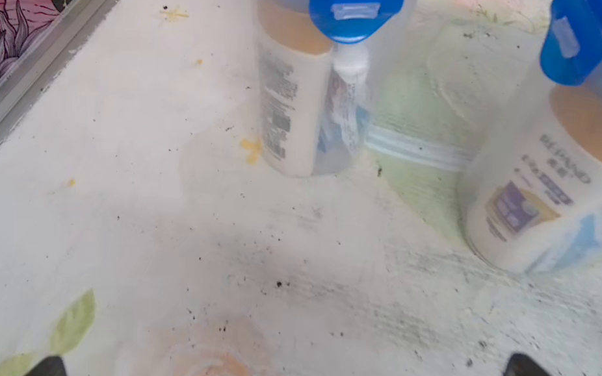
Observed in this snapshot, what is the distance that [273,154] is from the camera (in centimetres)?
26.0

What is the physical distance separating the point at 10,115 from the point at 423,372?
1.001 ft

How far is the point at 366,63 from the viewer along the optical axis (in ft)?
0.597

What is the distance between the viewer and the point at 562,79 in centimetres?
14.9

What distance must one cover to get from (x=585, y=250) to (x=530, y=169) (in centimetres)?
6.5

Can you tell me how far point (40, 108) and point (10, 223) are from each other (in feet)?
0.263

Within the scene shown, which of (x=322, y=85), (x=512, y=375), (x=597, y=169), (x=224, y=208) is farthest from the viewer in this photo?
(x=224, y=208)

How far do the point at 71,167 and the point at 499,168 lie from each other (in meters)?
0.241

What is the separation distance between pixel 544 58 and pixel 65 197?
0.824 feet

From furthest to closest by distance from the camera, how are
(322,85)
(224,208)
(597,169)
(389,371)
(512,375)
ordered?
1. (224,208)
2. (389,371)
3. (322,85)
4. (597,169)
5. (512,375)

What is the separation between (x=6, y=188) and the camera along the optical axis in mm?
257

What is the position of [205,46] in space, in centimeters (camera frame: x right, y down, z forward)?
(-7.4, -10.2, 32.1)

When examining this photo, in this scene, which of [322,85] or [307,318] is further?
[307,318]

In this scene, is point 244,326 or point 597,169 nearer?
point 597,169

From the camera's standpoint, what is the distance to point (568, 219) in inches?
7.56

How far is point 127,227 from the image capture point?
249mm

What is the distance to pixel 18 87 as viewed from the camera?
30.4 cm

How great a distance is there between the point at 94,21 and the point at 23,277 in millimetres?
210

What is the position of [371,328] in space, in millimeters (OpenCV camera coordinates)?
(35, 65, 233)

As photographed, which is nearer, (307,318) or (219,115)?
(307,318)

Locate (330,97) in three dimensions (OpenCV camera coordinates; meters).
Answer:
(0.013, -0.040, 0.200)

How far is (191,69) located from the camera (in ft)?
1.012

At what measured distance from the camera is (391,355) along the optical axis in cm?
22.7
